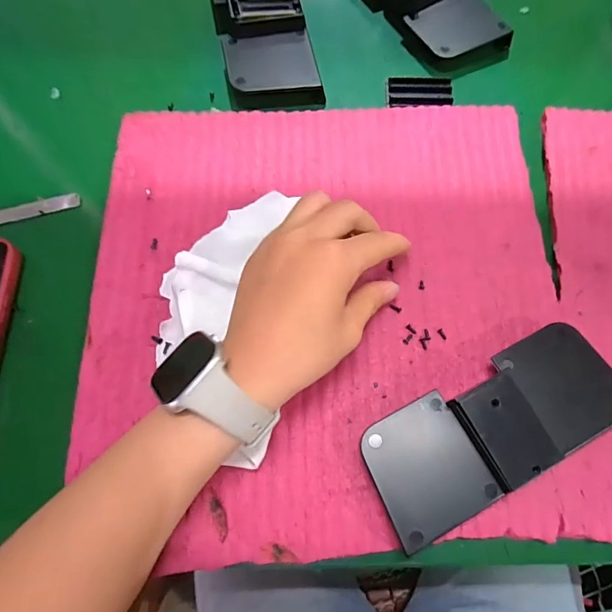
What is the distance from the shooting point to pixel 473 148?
0.34 metres

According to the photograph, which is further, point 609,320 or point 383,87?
point 383,87

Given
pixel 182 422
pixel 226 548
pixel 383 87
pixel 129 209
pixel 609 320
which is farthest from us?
pixel 383 87

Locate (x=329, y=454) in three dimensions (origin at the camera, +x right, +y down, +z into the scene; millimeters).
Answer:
(15, 92, 257)

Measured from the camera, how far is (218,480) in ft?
0.84

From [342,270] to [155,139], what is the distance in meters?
0.22

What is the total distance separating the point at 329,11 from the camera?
1.401 ft

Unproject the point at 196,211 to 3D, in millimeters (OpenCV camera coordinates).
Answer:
(-77, -66, 332)

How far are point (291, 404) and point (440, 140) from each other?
0.24m

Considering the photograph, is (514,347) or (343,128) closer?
(514,347)

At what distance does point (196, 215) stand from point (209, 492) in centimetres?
19.1

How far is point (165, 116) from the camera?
37.2 cm

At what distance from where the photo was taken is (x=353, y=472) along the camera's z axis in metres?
0.25

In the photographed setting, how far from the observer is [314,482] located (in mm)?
250

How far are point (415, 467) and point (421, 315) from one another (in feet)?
0.34

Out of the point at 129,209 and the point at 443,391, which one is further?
the point at 129,209

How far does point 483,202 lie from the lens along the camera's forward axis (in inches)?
12.55

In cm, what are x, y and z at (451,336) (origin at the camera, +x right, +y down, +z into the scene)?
(9.9, 2.1, 27.9)

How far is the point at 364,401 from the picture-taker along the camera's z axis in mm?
268

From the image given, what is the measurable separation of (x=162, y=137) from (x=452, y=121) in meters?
0.23

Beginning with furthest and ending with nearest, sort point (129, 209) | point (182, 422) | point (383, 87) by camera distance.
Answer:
point (383, 87)
point (129, 209)
point (182, 422)

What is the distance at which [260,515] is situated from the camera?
0.25m

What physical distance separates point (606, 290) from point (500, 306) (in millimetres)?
79
